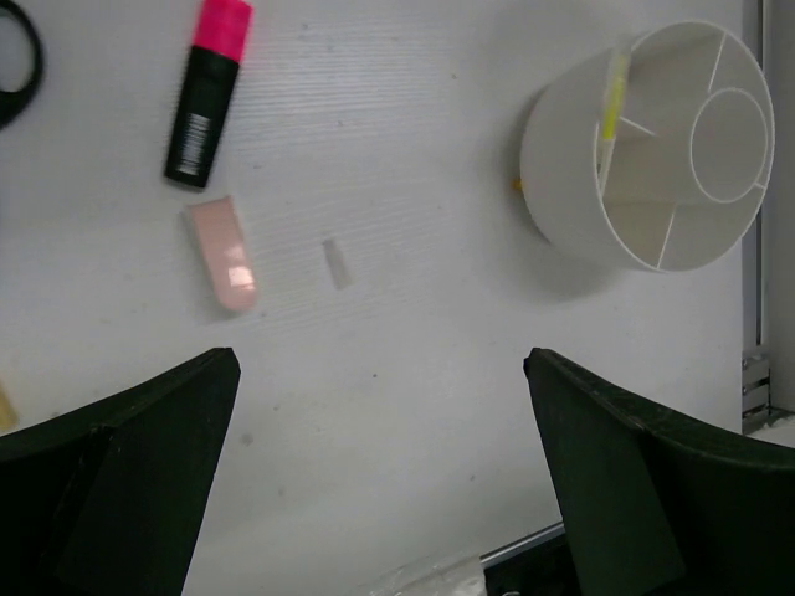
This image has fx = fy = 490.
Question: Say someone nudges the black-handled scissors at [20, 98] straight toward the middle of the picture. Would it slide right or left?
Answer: Right

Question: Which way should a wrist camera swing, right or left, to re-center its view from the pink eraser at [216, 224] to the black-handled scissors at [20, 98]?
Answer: Left

